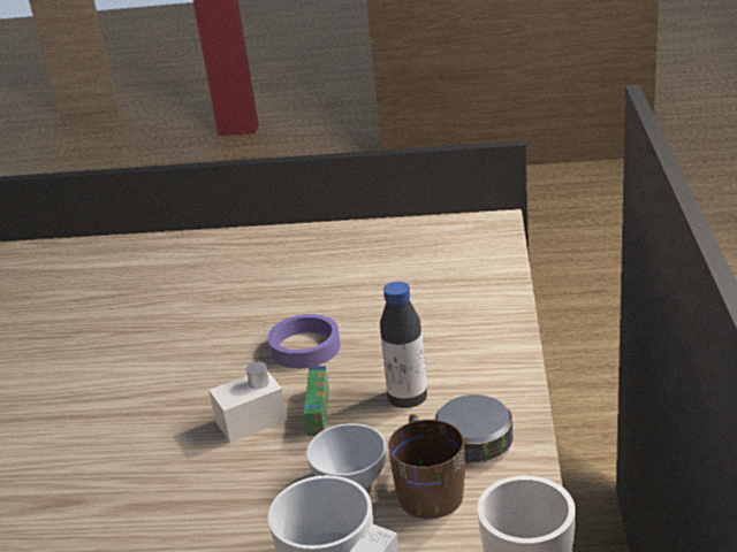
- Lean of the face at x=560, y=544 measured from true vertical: 2 degrees
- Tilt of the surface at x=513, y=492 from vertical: 2 degrees
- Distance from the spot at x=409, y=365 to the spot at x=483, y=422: 11.5 cm
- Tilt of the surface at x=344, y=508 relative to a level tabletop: 86 degrees
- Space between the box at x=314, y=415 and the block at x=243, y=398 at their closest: 2.6 cm
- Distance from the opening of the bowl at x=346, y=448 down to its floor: 4.1 cm
